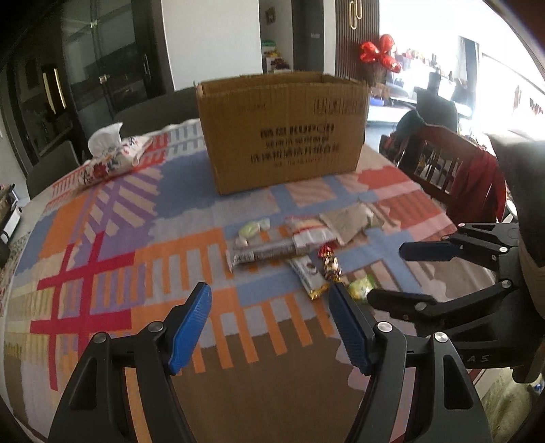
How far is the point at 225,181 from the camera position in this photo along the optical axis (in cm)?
27.9

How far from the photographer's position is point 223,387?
0.462 feet

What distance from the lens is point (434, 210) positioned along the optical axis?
0.867ft

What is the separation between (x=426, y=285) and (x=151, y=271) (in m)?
0.328

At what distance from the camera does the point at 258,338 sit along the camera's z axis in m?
0.172

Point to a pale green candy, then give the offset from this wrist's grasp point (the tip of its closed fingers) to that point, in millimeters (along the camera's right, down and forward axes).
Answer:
(254, 229), offset (-17, -38, 116)

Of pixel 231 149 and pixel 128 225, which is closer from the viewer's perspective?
pixel 231 149

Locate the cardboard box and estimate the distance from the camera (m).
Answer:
(282, 133), 0.245 m

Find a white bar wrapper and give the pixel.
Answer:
[310,273]

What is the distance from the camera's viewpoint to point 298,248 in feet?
0.697

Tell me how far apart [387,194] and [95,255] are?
0.471 meters

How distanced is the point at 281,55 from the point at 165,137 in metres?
3.715

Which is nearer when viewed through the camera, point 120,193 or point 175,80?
point 120,193

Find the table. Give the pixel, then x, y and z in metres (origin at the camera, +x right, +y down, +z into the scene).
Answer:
(102,218), at (-0.305, -0.024, 0.293)

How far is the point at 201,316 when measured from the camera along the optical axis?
97mm

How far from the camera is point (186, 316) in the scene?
8.2cm

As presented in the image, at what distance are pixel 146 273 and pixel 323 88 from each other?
0.311 m

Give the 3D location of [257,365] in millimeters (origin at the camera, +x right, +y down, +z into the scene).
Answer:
(-11, 116, 155)

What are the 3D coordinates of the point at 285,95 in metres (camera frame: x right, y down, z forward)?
(0.019, -0.157, 0.206)

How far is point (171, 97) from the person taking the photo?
0.567 m
